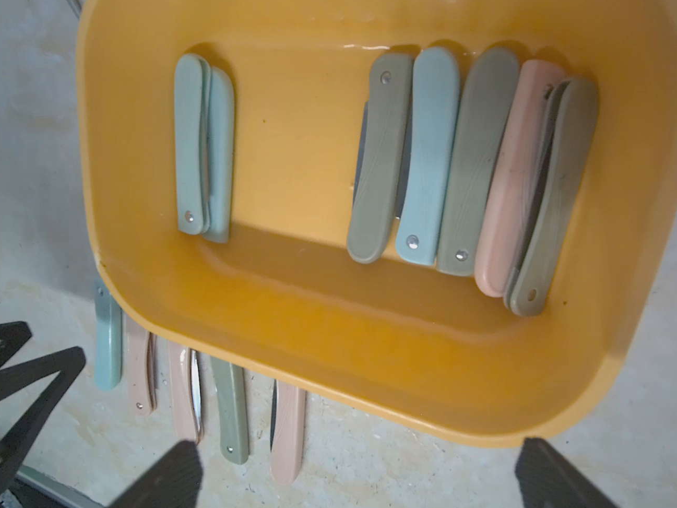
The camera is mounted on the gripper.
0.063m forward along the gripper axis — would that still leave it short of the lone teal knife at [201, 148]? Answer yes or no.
Yes.
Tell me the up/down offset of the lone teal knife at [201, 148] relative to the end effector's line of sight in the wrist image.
Up: 0.041m.
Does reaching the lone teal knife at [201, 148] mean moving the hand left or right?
Left.
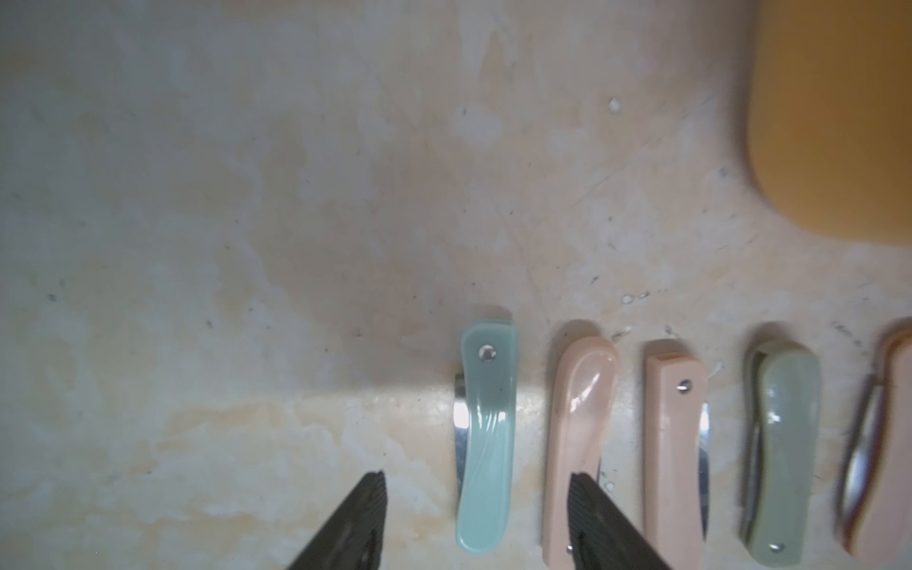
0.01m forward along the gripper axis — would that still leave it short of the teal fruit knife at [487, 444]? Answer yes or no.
Yes.
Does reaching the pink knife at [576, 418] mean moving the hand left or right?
Right.
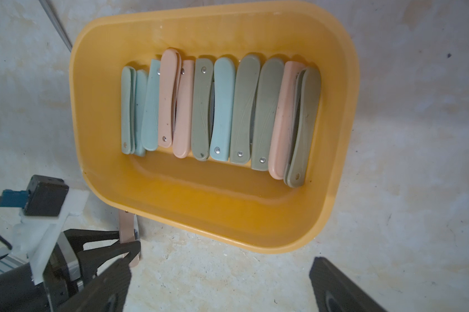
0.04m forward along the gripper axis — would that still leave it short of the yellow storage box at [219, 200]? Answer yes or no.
Yes.
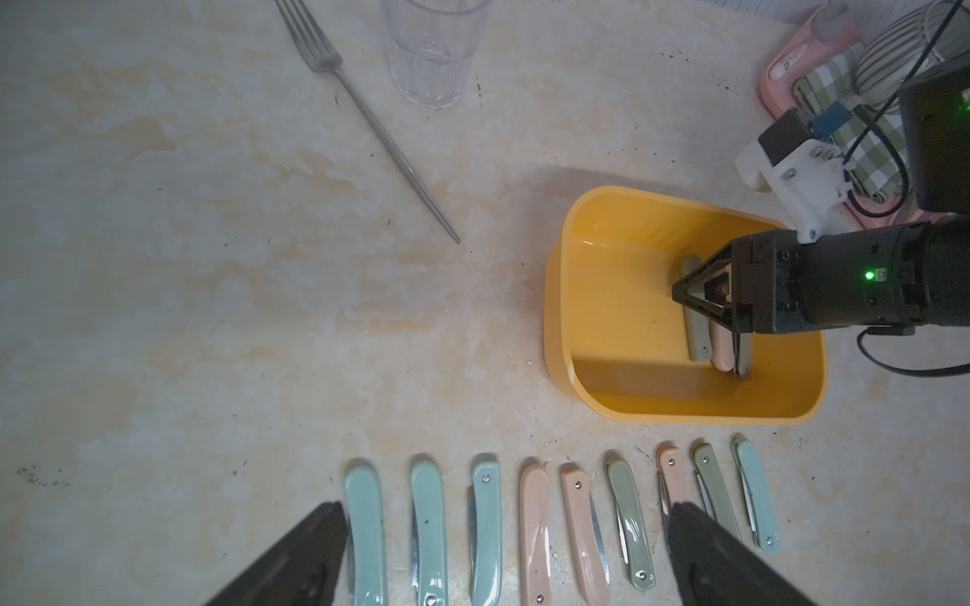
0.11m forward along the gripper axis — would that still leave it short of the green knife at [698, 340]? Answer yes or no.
Yes.
